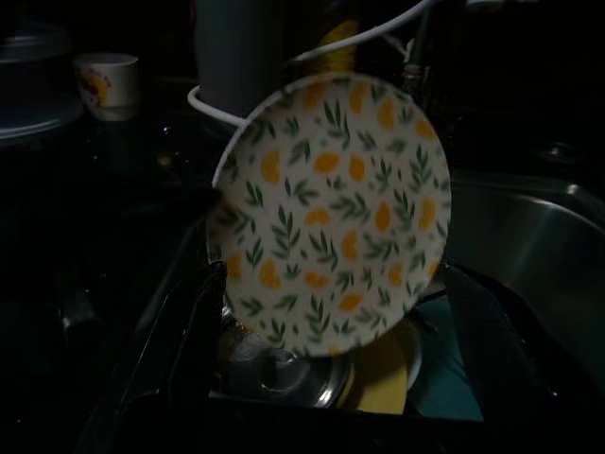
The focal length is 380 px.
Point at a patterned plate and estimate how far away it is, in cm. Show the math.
Position in the image: (328, 226)
Endpoints: (329, 74), (329, 353)
Span in the image = 353 - 74 = 279 px
True span: about 19.1 cm
Distance from the camera = focal length * true span / span in the image = 380 * 19.1 / 279 = 26.0 cm
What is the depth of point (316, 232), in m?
0.254
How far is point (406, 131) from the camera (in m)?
0.264
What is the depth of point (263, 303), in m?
0.249
